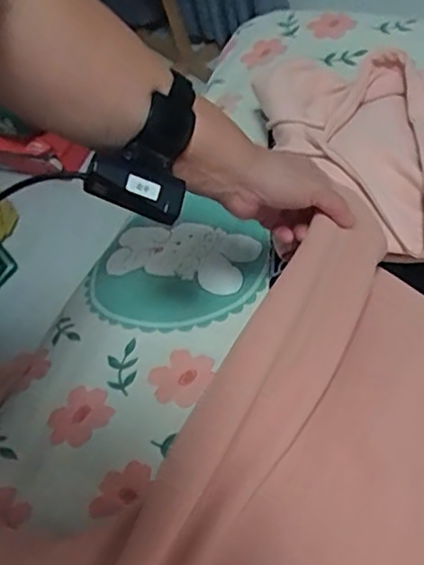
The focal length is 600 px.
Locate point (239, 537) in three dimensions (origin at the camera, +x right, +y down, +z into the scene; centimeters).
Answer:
(2.6, 22.7, 52.1)

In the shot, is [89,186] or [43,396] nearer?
[89,186]

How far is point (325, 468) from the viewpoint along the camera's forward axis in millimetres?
537

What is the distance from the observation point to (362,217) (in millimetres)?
579

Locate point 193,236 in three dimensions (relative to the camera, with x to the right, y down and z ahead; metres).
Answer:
(-0.020, -0.056, 0.752)

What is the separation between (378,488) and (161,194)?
1.038ft

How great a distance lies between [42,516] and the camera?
1.900ft

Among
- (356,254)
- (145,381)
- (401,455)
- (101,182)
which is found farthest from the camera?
(145,381)

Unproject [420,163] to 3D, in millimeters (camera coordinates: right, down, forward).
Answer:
(232, -132, 640)

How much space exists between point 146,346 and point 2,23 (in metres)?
0.36

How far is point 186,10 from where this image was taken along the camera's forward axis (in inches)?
70.66

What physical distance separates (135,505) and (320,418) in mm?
190

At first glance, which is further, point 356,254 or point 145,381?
point 145,381

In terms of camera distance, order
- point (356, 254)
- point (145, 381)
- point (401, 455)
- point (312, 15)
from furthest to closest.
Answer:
point (312, 15) > point (145, 381) > point (356, 254) > point (401, 455)

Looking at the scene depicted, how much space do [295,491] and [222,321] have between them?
214 mm

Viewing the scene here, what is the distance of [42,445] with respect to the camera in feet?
2.08

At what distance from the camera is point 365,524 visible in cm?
50.1

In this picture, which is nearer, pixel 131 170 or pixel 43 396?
pixel 131 170

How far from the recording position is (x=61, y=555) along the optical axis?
535 millimetres

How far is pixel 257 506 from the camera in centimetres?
53.4

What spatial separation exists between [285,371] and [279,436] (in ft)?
0.22

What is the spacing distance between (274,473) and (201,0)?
1559 millimetres

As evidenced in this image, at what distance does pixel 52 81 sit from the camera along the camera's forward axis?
0.43 metres
